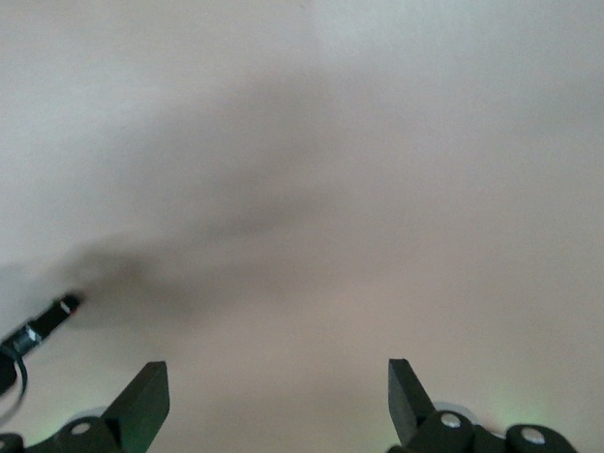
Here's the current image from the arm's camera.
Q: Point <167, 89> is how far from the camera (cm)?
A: approx. 42.8 cm
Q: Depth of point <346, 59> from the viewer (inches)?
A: approx. 15.5 in
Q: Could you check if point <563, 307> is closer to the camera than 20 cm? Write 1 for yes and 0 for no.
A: 0
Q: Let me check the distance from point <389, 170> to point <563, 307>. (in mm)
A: approx. 312 mm
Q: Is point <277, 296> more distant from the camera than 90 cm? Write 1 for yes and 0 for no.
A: 0
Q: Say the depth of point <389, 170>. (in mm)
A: approx. 444 mm
